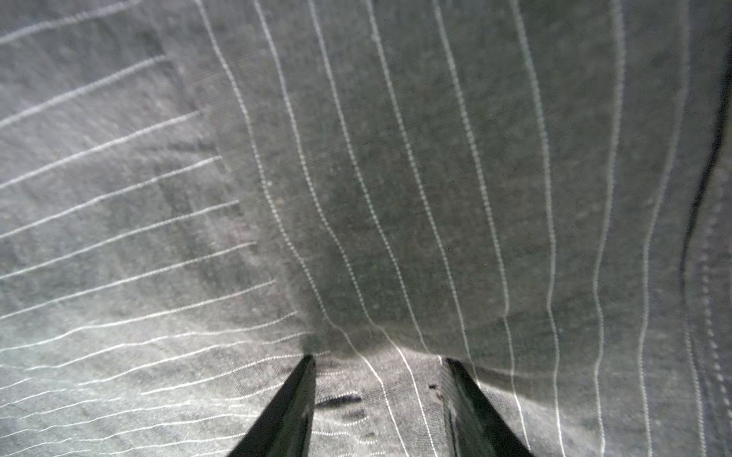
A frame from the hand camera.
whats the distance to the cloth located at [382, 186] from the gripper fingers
6.5 cm
